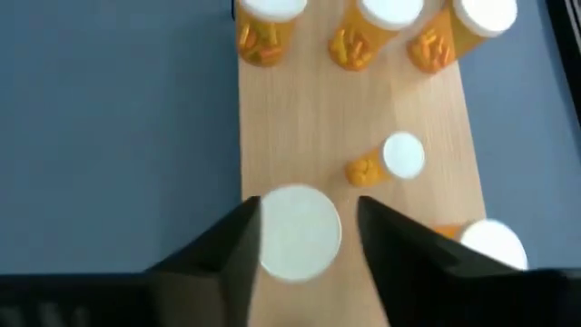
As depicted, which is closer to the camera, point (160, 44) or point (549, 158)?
point (160, 44)

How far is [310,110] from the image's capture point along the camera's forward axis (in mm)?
229

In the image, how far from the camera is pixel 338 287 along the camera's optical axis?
205 millimetres

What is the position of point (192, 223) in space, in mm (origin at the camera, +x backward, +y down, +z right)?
(-235, 48, -78)

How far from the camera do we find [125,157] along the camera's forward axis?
23.6 centimetres

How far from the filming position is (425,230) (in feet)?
0.26

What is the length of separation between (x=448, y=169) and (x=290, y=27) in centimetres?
16.9

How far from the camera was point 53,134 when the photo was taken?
0.23 meters

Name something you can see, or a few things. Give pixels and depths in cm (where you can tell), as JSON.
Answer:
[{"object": "white-capped bottle", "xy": [298, 231]}, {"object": "shelf", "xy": [300, 108], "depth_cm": 22.8}]

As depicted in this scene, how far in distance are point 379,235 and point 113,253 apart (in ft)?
0.70

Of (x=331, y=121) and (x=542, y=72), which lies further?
(x=542, y=72)

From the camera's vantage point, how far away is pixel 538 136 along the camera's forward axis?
317 millimetres

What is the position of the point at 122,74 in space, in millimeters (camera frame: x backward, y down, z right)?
(-248, -74, -141)

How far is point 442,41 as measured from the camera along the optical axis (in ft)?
0.75

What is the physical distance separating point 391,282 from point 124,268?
211mm

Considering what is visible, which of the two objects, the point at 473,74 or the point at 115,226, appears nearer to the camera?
the point at 115,226

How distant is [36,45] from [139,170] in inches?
5.21

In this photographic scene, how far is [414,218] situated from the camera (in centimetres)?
23.0
